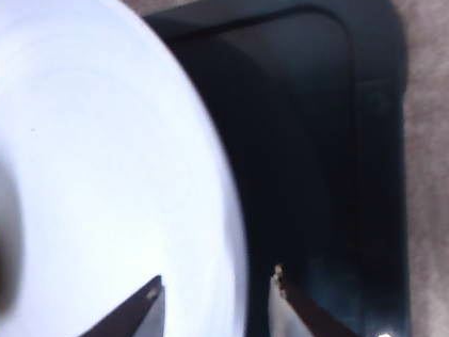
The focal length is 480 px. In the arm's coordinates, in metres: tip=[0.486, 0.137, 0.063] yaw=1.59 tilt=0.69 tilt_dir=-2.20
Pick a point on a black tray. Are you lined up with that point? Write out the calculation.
Black tray: at (293, 58)
Going straight down, the gripper lands at: (233, 306)
Gap right in the image ≈ 0.007 m
Gap up in the image ≈ 0.071 m
Image right, in the arm's axes = (cos(yaw), sin(yaw)) = (cos(1.59), sin(1.59)) = (-0.019, 1.000)
Image up, in the arm's axes = (-sin(yaw), cos(yaw)) = (-1.000, -0.019)
Move = gap right * image right + gap up * image up = 0.007 * (-0.019, 1.000) + 0.071 * (-1.000, -0.019) = (-0.071, 0.006) m
Target = tip + move = (0.486, 0.137) + (-0.071, 0.006) = (0.415, 0.143) m
Length of the move = sqrt((-0.071)^2 + 0.006^2) = 0.071 m
Lined up (within 0.02 m)? 0.071 >= 0.02, so no
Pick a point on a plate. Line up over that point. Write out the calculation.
Plate: at (52, 116)
Going straight down, the gripper lands at: (233, 306)
Gap right in the image ≈ -0.093 m
Gap up in the image ≈ 0.062 m
Image right, in the arm's axes = (cos(yaw), sin(yaw)) = (cos(1.59), sin(1.59)) = (-0.019, 1.000)
Image up, in the arm's axes = (-sin(yaw), cos(yaw)) = (-1.000, -0.019)
Move = gap right * image right + gap up * image up = -0.093 * (-0.019, 1.000) + 0.062 * (-1.000, -0.019) = (-0.060, -0.094) m
Target = tip + move = (0.486, 0.137) + (-0.060, -0.094) = (0.426, 0.043) m
Length of the move = sqrt((-0.060)^2 + (-0.094)^2) = 0.112 m
Lined up before the move (within 0.02 m)? 0.112 >= 0.02, so no
